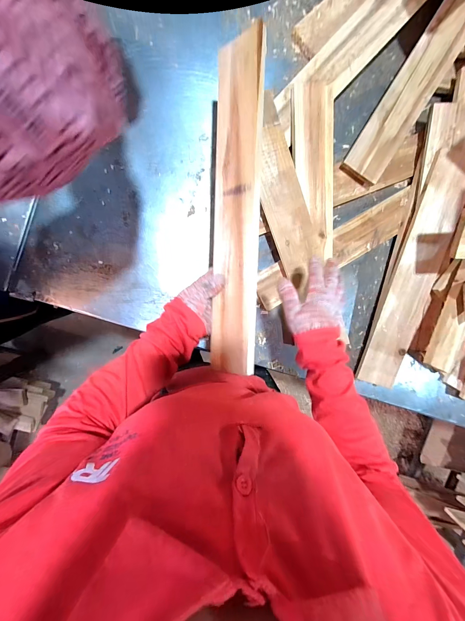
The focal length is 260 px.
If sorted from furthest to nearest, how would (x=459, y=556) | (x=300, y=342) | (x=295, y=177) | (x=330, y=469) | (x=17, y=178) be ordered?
1. (x=459, y=556)
2. (x=295, y=177)
3. (x=300, y=342)
4. (x=330, y=469)
5. (x=17, y=178)

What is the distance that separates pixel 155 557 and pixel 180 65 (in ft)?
2.215

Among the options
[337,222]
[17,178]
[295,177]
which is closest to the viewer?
[17,178]

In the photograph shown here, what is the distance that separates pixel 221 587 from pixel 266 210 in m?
0.497

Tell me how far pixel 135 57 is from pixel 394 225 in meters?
0.596

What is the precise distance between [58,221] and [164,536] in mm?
522

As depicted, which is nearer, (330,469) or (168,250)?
(330,469)

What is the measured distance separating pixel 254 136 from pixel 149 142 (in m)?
0.228

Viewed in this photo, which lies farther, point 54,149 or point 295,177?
point 295,177

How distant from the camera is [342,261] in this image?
0.559 metres

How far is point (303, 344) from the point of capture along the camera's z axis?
1.291ft

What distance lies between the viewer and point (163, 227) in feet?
1.691

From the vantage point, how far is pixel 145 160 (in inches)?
19.30

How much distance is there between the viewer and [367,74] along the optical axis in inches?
21.20

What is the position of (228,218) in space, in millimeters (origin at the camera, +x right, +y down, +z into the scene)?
(-6, -142, 406)

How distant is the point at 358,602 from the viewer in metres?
0.139

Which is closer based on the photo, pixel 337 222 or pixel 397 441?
pixel 337 222

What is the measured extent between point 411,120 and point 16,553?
782 millimetres

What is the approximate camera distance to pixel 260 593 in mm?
135

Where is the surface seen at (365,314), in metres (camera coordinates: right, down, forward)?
(0.302, 0.010, 0.599)

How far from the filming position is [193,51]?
1.583 feet

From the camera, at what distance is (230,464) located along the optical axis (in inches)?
8.10

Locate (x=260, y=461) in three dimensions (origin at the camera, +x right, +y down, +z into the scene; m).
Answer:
(0.023, 0.120, 0.211)
